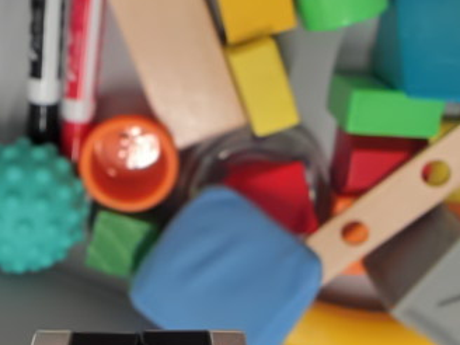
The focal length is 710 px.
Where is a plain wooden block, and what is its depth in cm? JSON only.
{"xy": [161, 9], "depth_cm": 35.4}
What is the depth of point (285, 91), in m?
0.35
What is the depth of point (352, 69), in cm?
38.7
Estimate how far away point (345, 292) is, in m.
0.43
